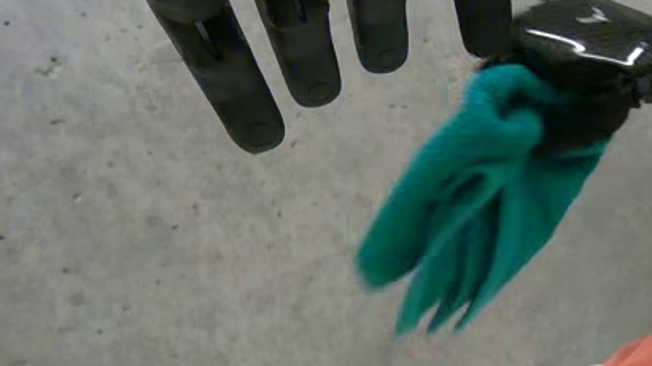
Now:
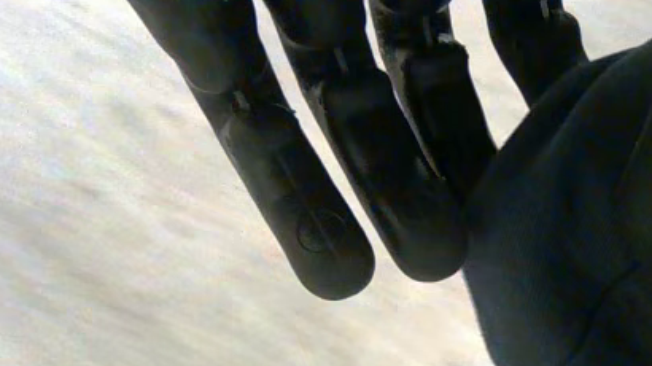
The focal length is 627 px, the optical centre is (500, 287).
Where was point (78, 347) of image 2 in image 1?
out of view
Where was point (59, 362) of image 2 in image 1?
out of view
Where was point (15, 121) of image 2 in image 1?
out of view
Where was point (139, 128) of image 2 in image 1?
[77, 195]
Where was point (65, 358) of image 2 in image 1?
out of view
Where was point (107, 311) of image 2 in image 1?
out of view
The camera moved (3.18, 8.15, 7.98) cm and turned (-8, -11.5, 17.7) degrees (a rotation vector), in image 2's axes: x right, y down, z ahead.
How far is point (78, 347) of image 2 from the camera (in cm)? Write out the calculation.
Same point in image 1: out of view, so can't triangulate
Estimated depth ≈ 49.6 cm
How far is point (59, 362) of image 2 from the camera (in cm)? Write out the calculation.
Same point in image 1: out of view, so can't triangulate
Estimated depth ≈ 48.7 cm
